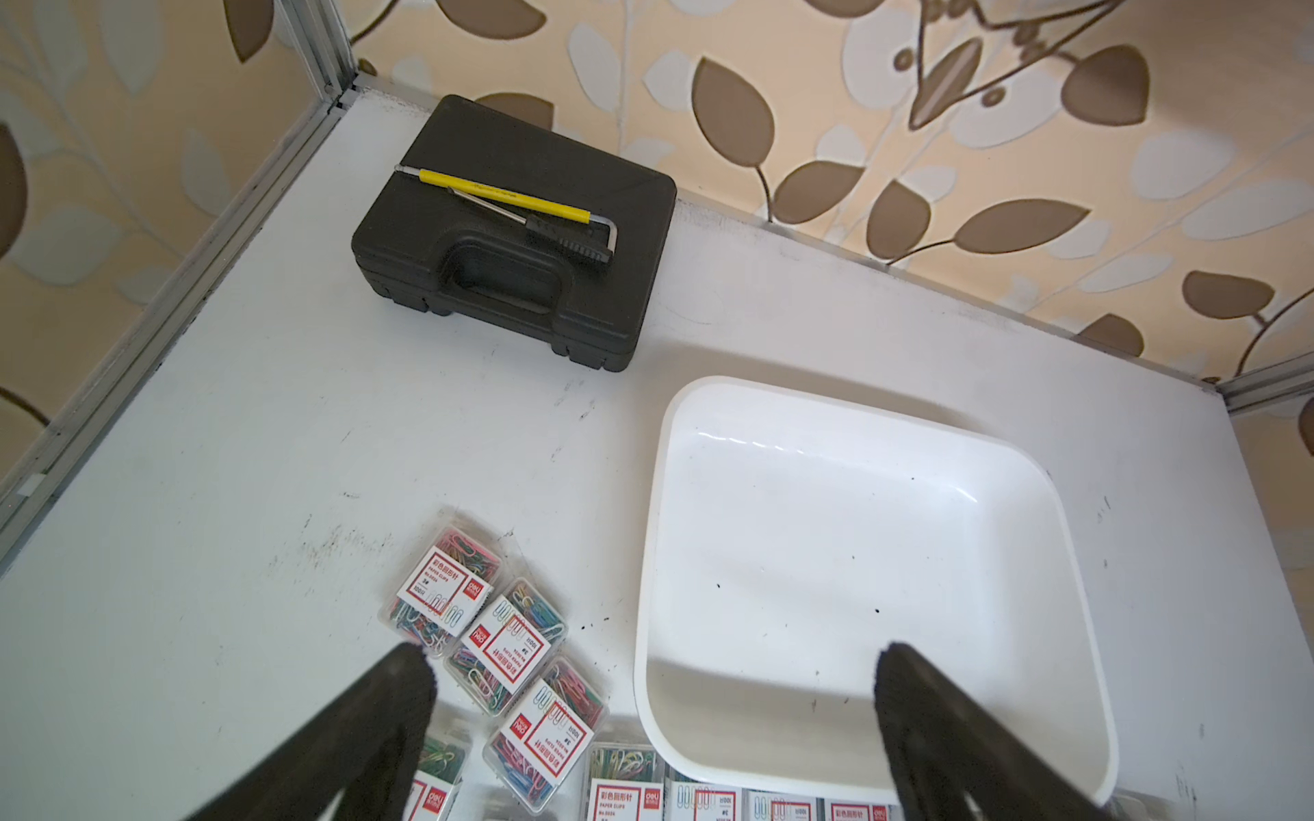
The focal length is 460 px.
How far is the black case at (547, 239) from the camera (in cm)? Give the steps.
Real size ~ 22.9 cm
Opposite edges: (384, 185), (656, 275)
Size in the image = sqrt((656 - 384)**2 + (275 - 185)**2) = 287 px
Depth = focal length * real size / size in the image = 460 * 22.9 / 287 = 36.7 cm
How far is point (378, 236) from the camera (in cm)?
35.2
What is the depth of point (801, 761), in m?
0.309
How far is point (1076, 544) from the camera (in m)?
0.458
